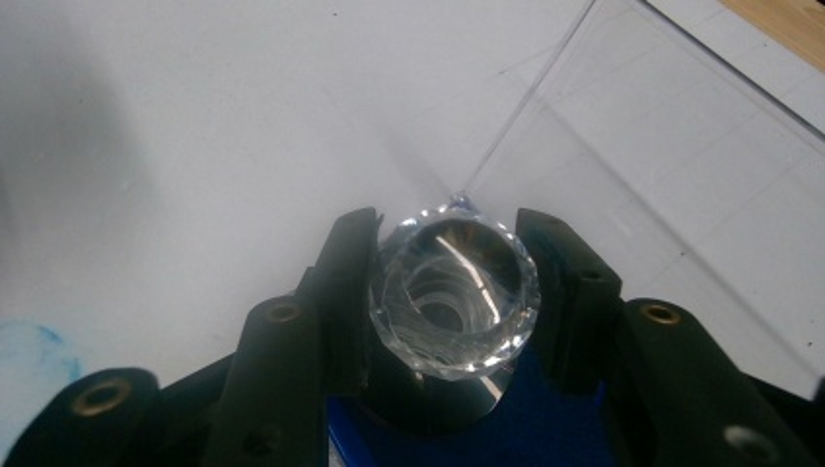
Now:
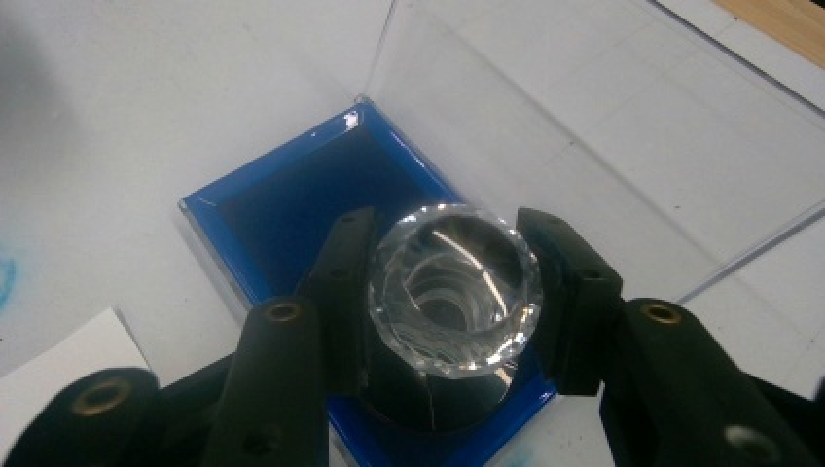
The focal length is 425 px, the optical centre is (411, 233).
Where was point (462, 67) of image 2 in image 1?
[559, 152]
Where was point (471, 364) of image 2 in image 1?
moved
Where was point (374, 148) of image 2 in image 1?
hidden
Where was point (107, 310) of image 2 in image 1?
hidden
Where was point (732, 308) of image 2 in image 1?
out of view
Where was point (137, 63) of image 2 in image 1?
[211, 128]
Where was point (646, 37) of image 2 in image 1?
[765, 125]
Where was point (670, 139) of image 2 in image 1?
[798, 255]
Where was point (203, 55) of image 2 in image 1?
[281, 123]
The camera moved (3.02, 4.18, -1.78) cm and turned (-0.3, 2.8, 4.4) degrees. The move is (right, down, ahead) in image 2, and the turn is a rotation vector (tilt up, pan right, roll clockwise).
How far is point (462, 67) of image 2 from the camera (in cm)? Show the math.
Match in image 1: (559, 152)
Lens distortion: small
With the camera's turn undone = (559, 152) rotated by (0.3, -2.8, -4.4) degrees = (530, 141)
Disparity in y = 141 - 67 = 74 px
Pixels from centre = 141 - 233 = -92 px
Depth = (focal length × move down - pixels from centre × move ahead) / disparity = (425 × 4.18 - (-92) × (-1.78)) / 74 = (1776.5 - 163.76) / 74 = 1612.74 / 74 = 21.8 cm
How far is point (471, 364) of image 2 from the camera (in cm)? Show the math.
Match in image 1: it moved, so can't triangulate
Depth ≈ 8.3 cm
